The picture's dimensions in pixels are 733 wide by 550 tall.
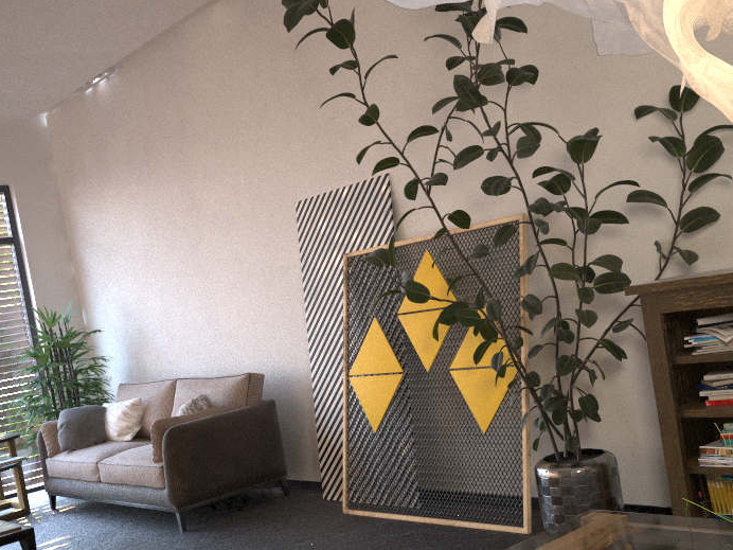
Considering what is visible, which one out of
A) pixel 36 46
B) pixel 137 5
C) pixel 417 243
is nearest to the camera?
pixel 417 243

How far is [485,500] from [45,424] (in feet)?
13.1

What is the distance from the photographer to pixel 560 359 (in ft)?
13.7

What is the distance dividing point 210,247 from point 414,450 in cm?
264

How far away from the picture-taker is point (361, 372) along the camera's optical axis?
576 cm

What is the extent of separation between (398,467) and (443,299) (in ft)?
4.40

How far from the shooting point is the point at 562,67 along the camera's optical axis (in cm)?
469

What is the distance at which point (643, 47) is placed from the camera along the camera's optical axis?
1721 millimetres

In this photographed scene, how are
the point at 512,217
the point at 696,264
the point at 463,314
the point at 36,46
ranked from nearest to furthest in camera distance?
the point at 696,264 < the point at 463,314 < the point at 512,217 < the point at 36,46

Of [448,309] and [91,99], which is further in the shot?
[91,99]

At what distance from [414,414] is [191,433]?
1486mm

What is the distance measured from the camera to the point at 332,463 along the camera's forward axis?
20.3ft

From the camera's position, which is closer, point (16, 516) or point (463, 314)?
point (463, 314)

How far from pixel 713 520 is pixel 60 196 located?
8.27m

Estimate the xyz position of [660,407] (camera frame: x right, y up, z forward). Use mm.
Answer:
(1264, -569, 3989)

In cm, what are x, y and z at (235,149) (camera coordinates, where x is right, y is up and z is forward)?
(-95, 90, 691)

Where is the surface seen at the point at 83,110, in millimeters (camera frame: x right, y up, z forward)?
(-2565, 1478, 8664)

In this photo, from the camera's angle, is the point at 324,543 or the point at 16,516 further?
the point at 16,516

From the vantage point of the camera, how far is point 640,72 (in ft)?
14.4

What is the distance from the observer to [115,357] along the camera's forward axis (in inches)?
347

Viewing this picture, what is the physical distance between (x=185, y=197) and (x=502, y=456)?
3772 millimetres

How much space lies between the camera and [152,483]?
6193 mm

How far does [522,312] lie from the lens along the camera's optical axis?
481cm
